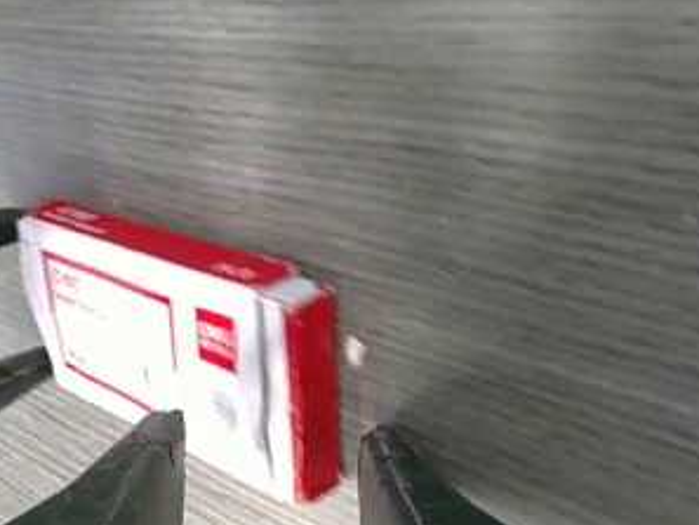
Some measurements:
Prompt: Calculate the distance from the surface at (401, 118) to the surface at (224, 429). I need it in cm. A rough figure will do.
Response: 6 cm.

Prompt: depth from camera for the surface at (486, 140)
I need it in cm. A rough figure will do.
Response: 12 cm.

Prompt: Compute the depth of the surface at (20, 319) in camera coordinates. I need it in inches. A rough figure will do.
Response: 9 in.

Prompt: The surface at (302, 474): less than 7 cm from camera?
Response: No.

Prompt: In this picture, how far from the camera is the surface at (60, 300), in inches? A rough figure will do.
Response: 7 in.

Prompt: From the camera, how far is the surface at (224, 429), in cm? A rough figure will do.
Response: 16 cm.

